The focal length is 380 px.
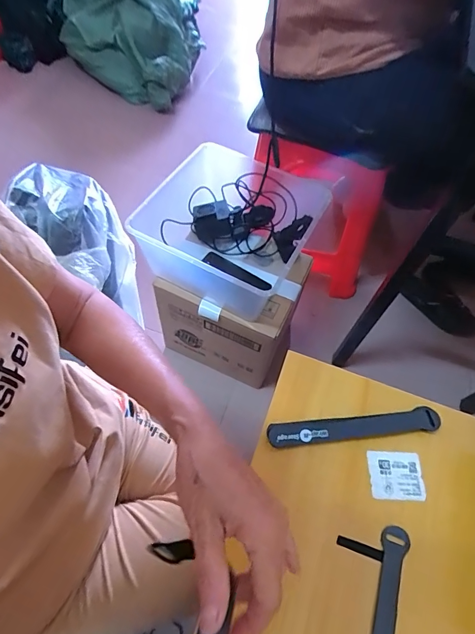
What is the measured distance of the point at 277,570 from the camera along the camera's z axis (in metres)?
0.224

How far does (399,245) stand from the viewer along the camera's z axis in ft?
3.660

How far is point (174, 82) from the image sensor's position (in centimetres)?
155.3

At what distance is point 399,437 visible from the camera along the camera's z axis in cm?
43.6

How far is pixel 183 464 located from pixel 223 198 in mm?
716

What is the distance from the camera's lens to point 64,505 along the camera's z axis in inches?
12.96

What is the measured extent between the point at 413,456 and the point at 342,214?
88.2 cm

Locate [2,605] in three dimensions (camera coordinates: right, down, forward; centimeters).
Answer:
(-19.1, 23.5, 30.9)

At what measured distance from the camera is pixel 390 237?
111.4 cm

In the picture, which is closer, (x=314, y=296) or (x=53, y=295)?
(x=53, y=295)

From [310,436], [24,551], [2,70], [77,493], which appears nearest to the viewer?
[24,551]

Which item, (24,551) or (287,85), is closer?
(24,551)

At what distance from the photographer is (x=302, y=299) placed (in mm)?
1137

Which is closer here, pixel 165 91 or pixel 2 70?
pixel 165 91

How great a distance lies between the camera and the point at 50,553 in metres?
0.330

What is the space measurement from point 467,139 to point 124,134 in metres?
1.639

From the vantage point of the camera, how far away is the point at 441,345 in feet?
3.665

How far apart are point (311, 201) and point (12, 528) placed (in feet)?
2.370

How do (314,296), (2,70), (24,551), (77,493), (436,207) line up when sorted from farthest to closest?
(2,70) > (314,296) > (436,207) > (77,493) > (24,551)

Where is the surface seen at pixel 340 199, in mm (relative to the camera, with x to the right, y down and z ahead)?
(302, -342, 1108)

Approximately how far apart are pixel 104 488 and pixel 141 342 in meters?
0.186

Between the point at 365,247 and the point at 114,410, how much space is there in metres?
1.001

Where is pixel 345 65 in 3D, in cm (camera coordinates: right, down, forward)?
(18.5, -43.3, 65.3)
